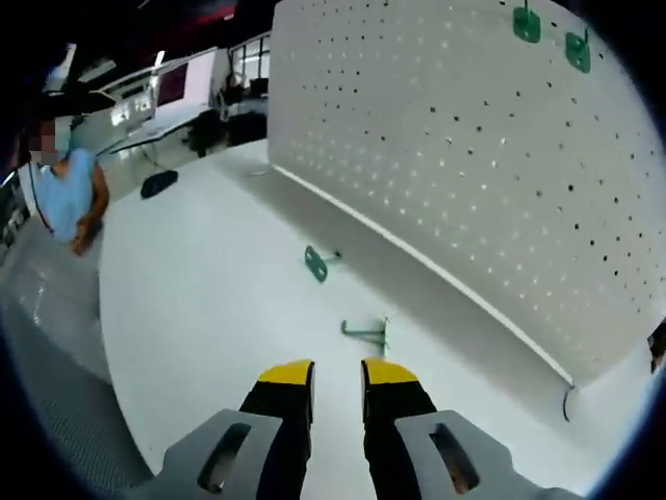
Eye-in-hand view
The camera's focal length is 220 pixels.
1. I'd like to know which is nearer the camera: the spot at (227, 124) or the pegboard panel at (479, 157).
the pegboard panel at (479, 157)
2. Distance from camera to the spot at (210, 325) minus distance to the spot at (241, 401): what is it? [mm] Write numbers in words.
forty-three millimetres
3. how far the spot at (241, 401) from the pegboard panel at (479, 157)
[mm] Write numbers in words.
two hundred ninety-six millimetres
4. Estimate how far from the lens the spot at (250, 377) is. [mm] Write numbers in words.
one hundred fifty-three millimetres
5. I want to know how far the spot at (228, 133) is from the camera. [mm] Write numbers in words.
two thousand two hundred ninety-eight millimetres
